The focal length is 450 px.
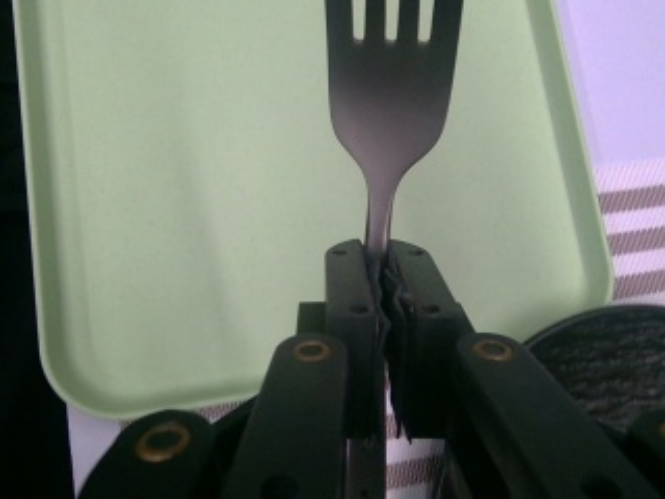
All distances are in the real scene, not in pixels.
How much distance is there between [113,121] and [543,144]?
0.221m

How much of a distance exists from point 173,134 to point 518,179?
0.584ft

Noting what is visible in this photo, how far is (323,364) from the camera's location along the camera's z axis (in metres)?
0.068

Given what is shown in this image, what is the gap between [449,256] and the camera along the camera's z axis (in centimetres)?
22.9

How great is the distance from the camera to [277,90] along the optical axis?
0.231 meters

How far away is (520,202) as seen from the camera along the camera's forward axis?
9.28 inches

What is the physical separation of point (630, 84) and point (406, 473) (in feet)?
0.805

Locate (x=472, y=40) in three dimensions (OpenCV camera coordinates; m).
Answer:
(0.077, -0.114, 0.245)

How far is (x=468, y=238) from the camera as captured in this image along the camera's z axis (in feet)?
0.758

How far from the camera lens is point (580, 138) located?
0.231 m

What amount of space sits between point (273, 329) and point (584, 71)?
0.732 ft

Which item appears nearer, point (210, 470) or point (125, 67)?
point (210, 470)

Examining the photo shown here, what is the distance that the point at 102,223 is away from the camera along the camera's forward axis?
0.214 m

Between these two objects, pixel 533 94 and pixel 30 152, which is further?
pixel 533 94

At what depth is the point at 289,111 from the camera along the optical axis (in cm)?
23.0

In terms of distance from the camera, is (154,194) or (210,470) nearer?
(210,470)

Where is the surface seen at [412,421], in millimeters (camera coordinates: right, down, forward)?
(14, 30, 79)

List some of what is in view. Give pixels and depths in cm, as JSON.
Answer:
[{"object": "plate", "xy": [653, 364], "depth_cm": 21.6}, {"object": "tray", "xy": [185, 208], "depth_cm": 21.9}]
